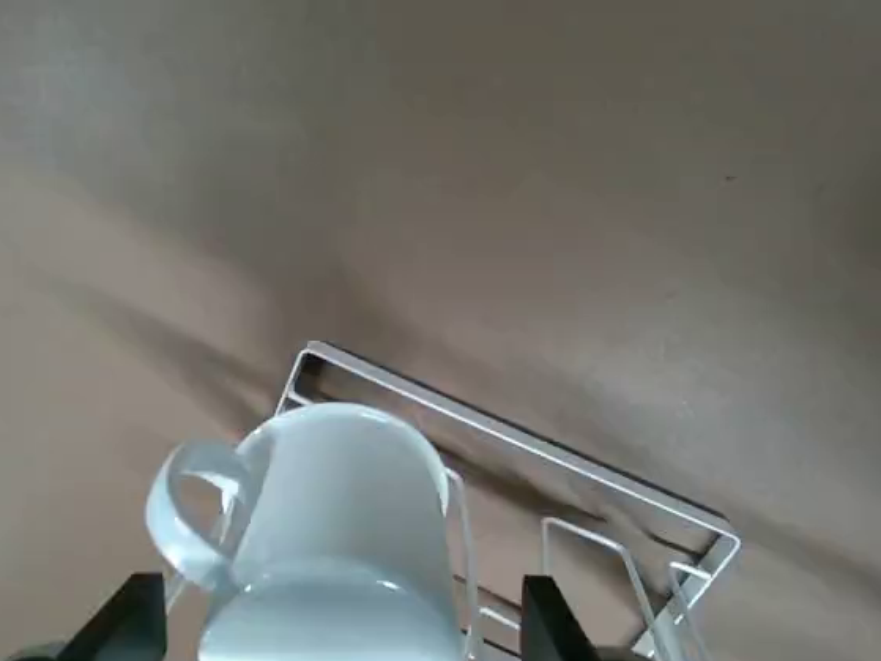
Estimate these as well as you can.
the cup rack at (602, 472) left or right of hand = right
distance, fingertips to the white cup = 1.1 cm
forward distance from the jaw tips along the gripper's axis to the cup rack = 14.3 cm
